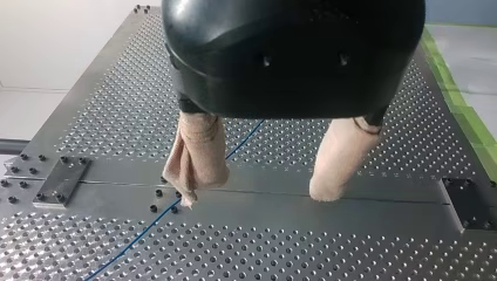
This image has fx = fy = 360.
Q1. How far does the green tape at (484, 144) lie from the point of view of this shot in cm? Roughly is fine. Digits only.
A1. 66

